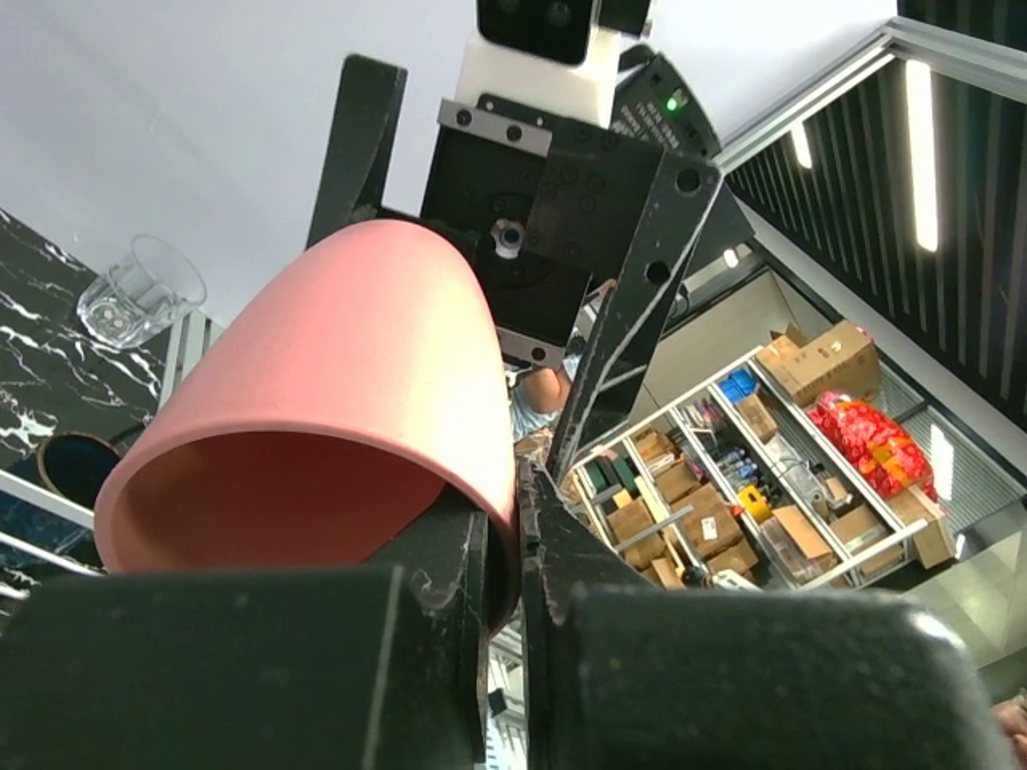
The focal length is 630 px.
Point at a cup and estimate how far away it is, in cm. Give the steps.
Location: (154, 284)
Edge pixels: (100, 341), (182, 256)
Size in the image = sqrt((182 - 100)^2 + (341 - 256)^2) = 118 px
True size ≈ 11.6 cm
Distance = focal length * true size / size in the image = 630 * 11.6 / 118 = 61.9 cm
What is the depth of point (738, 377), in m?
4.245
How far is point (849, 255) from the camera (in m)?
4.309
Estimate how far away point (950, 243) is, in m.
3.361
